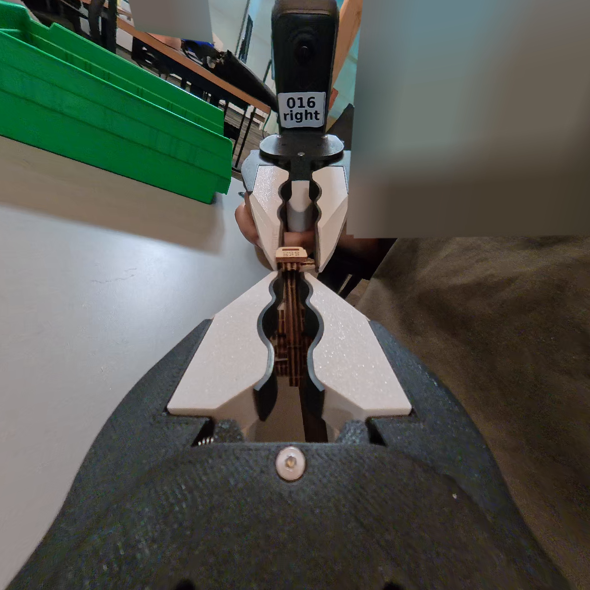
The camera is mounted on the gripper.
which one is more distant the spot at pixel <116, 306> or the small brown layered wooden assembly at <289, 332>
Answer:
spot at pixel <116, 306>
which one is more distant the grey table at <96, 303> or the spot at pixel <63, 497>
Answer:
grey table at <96, 303>
which one is more distant the spot at pixel <294, 76> or the spot at pixel <126, 48>
Answer:
spot at pixel <126, 48>
which one is more distant the spot at pixel <350, 361> or the spot at pixel <302, 407>
Answer:
spot at pixel <302, 407>
What's the camera's distance to the spot at pixel <261, 100>? (Unit: millimeters) Digits only.
Answer:
1389
The grey table at <96, 303> is how far from the spot at pixel <294, 76>? (Unit: millimeters) Digits only.
Answer:
230
